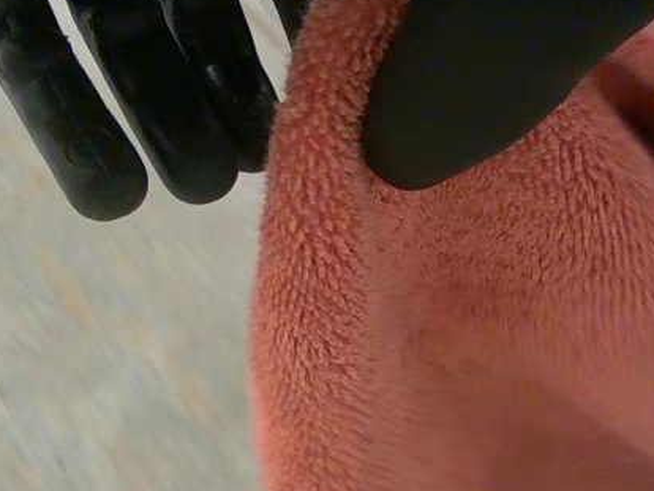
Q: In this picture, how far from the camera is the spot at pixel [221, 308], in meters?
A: 0.615 meters
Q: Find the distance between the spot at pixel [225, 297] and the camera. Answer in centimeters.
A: 61.7 centimeters
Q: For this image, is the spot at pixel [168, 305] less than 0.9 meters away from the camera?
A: yes
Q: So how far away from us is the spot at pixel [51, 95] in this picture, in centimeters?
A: 11.2 centimeters
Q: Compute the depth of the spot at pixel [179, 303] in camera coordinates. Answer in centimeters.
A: 61.7 centimeters
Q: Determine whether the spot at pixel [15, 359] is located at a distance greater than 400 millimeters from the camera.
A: yes
